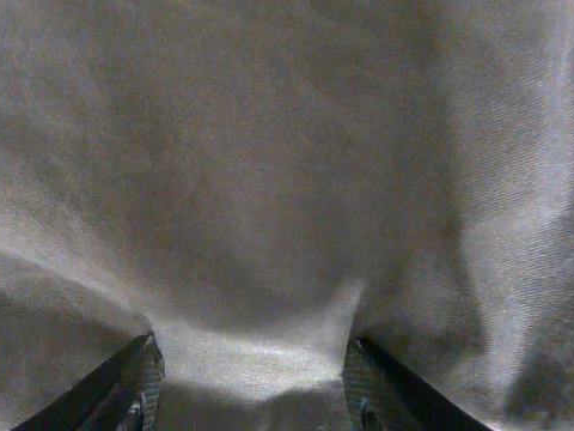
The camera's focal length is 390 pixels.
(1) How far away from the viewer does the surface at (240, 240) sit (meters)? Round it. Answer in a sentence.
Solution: Along the camera's viewing axis, the surface at (240, 240) is 0.10 meters out.
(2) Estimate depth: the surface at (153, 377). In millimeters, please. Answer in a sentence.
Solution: Relative to the camera, the surface at (153, 377) sits at a depth of 94 millimeters.
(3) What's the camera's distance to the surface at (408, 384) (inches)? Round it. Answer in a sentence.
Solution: In this image, the depth of the surface at (408, 384) is roughly 3 inches.
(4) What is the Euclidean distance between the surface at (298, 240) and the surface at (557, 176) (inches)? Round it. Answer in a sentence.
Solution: Going straight from the surface at (298, 240) to the surface at (557, 176) covers 2 inches.
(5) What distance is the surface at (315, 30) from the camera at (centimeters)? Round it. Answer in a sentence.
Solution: In this image, the depth of the surface at (315, 30) is roughly 8 centimeters.
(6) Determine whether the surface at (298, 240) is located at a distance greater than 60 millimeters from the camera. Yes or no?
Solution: Yes
